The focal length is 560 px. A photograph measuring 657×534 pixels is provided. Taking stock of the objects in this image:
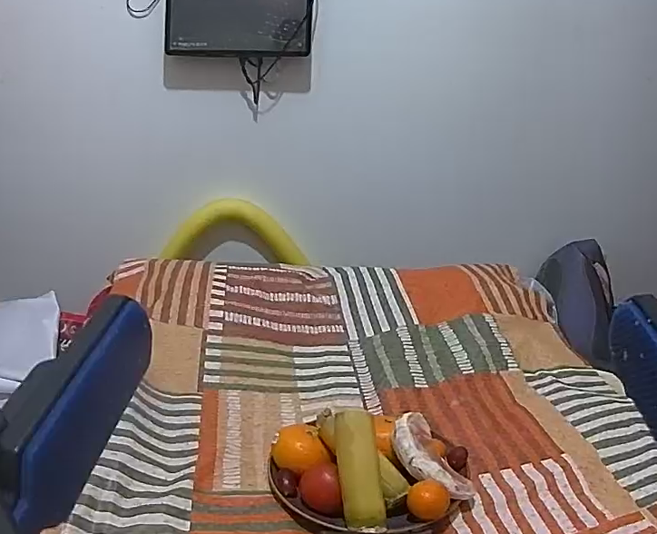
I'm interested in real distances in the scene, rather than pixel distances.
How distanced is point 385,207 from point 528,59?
2.091ft

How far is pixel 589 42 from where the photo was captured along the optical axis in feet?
5.061

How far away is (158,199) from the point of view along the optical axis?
5.118ft

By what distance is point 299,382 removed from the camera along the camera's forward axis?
717mm

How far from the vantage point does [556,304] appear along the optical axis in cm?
162.4

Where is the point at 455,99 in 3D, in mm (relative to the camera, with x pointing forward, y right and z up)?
(1561, 376, 489)

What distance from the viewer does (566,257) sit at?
163.2 cm

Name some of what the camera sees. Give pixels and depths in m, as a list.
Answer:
- orange [298, 448]: 0.516 m

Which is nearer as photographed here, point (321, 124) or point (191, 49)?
point (191, 49)

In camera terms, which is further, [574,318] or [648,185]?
[648,185]

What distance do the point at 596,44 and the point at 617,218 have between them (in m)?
0.626

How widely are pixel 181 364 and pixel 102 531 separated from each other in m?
0.294

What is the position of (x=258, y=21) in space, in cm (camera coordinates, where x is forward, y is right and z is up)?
(134.1, -19.3, 62.7)

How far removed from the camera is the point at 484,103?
1.575 metres

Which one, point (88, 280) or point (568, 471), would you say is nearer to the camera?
point (568, 471)

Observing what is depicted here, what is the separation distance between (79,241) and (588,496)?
150.3 centimetres

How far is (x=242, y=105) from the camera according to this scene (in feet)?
4.905

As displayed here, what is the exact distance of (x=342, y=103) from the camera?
1527mm
